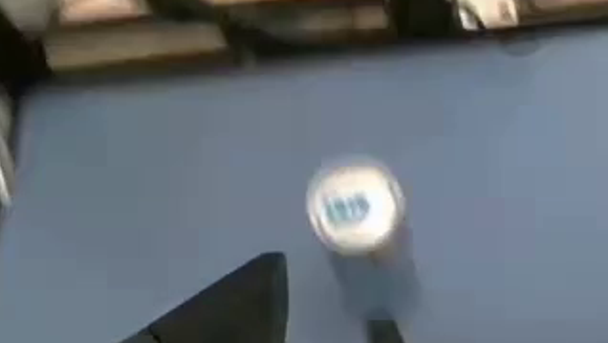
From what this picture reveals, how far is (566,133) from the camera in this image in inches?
18.65

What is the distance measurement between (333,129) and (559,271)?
0.703ft

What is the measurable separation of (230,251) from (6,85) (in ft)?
0.85

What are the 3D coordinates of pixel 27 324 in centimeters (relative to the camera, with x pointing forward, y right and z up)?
(49.0, -19.6, -11.1)

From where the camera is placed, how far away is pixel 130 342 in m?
0.08

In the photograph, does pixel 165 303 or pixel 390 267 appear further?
pixel 165 303

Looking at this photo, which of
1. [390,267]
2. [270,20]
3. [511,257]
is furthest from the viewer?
[270,20]

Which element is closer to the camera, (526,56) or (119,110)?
(526,56)

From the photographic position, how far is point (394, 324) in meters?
0.25

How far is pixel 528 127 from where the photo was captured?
0.48m

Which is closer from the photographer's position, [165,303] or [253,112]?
[165,303]

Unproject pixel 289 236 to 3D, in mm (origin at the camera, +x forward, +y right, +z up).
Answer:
(482, -9, -49)

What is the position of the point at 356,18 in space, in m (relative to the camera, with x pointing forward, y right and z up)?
(0.562, 0.049, 0.138)

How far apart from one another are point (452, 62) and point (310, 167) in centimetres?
15.6

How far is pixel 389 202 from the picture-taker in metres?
0.33

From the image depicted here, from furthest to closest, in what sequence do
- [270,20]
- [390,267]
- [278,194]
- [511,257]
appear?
[270,20]
[278,194]
[511,257]
[390,267]

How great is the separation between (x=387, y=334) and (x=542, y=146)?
284mm

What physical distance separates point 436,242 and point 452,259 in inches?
0.69

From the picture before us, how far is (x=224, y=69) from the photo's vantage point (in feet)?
1.90

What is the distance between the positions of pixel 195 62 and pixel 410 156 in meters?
0.21

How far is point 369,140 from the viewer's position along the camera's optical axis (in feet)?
1.67

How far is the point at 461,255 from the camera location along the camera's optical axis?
44.3cm

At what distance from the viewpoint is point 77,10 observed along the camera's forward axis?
634 mm
